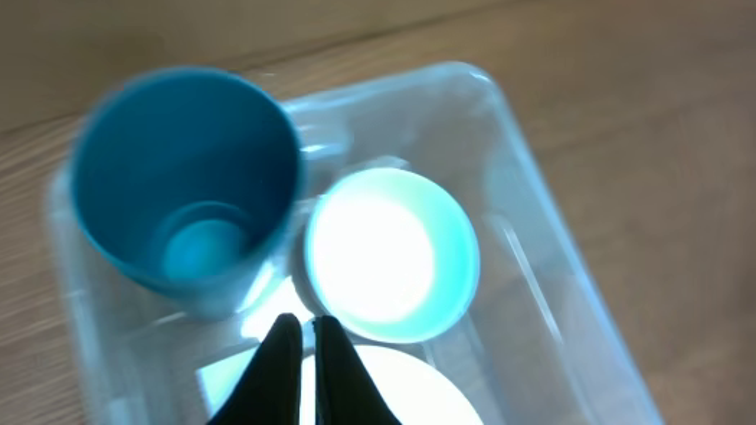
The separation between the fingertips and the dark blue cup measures 146mm.
